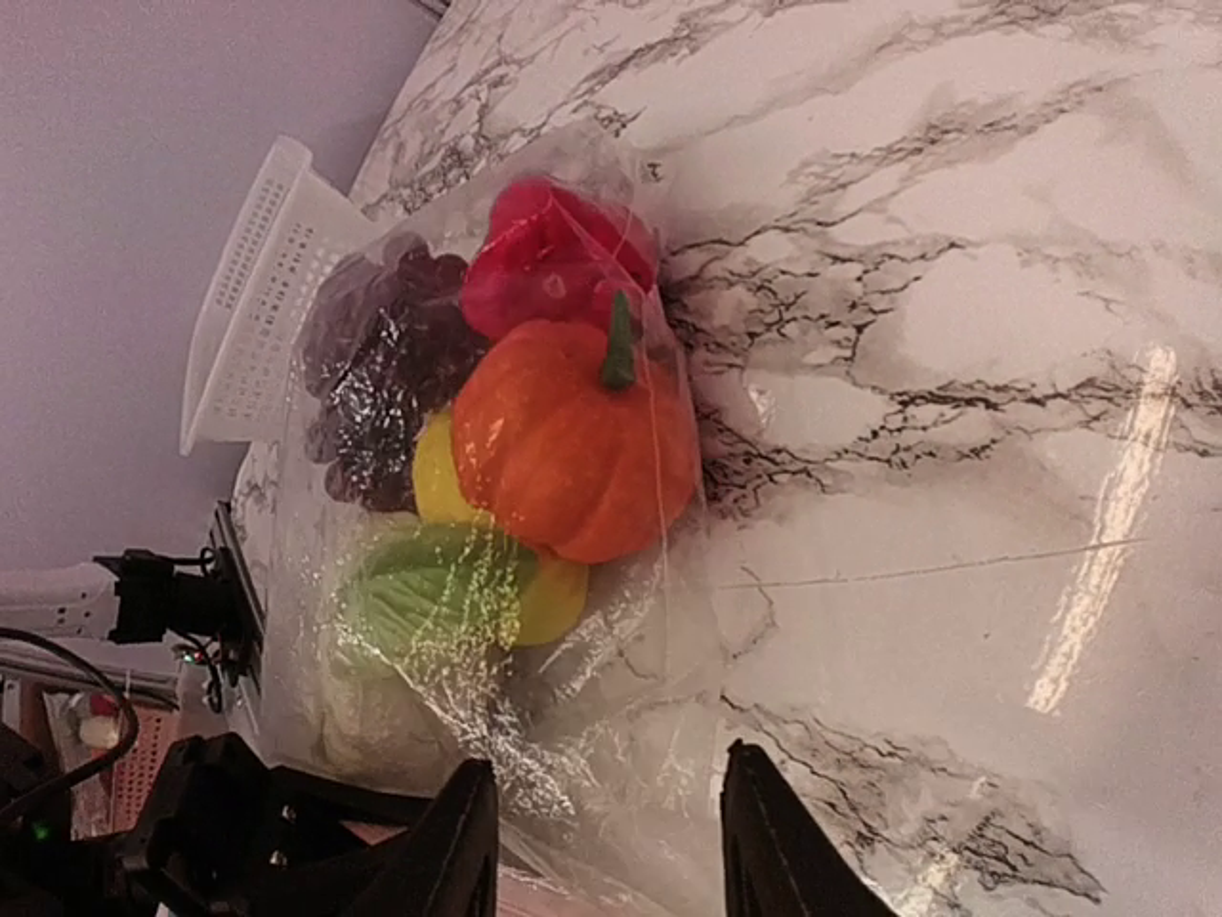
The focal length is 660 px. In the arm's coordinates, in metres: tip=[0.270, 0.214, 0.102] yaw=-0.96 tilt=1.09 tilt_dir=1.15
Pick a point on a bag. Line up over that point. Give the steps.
Bag: pixel (489, 597)
Spot straight below the gripper: (851, 744)
Gap right in the picture ≈ -0.088 m
Gap up in the picture ≈ 0.049 m
Picture right, in the arm's axes = (cos(yaw), sin(yaw)) = (cos(-0.96), sin(-0.96)) = (0.574, -0.819)
Picture up, in the arm's axes = (-sin(yaw), cos(yaw)) = (0.819, 0.574)
Move = gap right * picture right + gap up * picture up = -0.088 * (0.574, -0.819) + 0.049 * (0.819, 0.574) = (-0.010, 0.100) m
New position = tip + move = (0.270, 0.214) + (-0.010, 0.100) = (0.260, 0.314) m
Distance to move = sqrt((-0.010)^2 + 0.100^2) = 0.100 m
Lined up already (within 0.02 m)? 0.100 >= 0.02, so no
